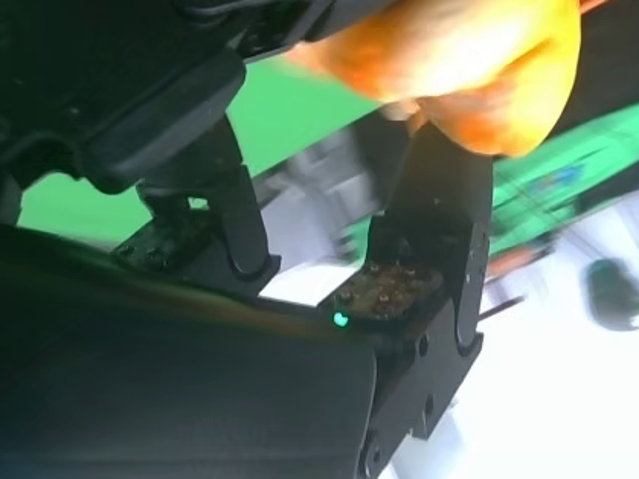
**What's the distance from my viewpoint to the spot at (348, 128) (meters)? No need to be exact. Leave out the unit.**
1.0

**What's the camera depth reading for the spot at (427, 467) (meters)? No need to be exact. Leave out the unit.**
1.3

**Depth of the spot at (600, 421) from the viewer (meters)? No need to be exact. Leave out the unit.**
1.8

